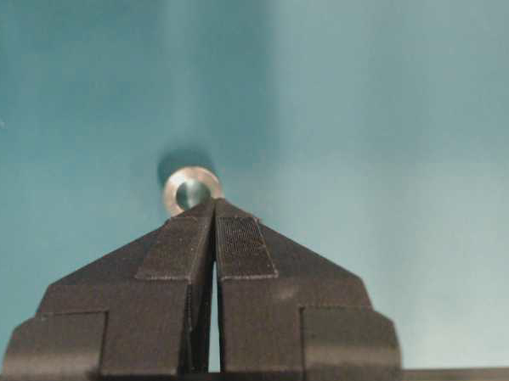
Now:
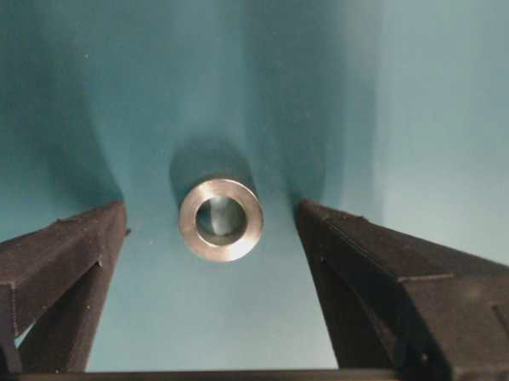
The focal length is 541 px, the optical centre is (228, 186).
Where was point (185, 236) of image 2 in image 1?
[171, 201]
